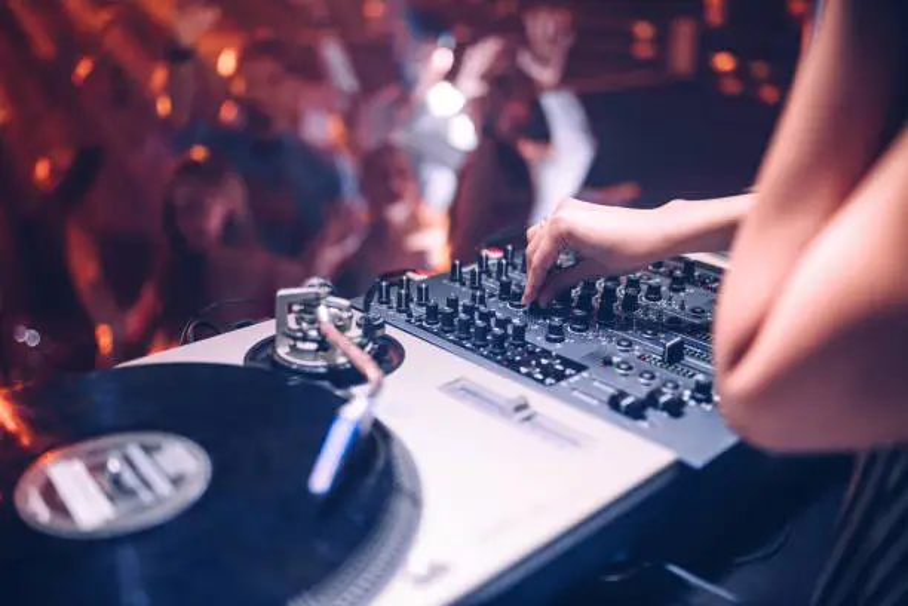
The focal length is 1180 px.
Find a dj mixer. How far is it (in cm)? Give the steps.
Position in the image: (580, 342)
Opposite edges: (376, 288), (711, 378)
Span in the image = √((711 - 376)² + (378 - 288)²) = 347 px
Real span ≈ 30.0 cm
Distance from the camera = focal length · real span / span in the image = 1180 · 30.0 / 347 = 102.0 cm
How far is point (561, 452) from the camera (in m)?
0.86
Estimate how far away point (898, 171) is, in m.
0.70
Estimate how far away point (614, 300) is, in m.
1.07
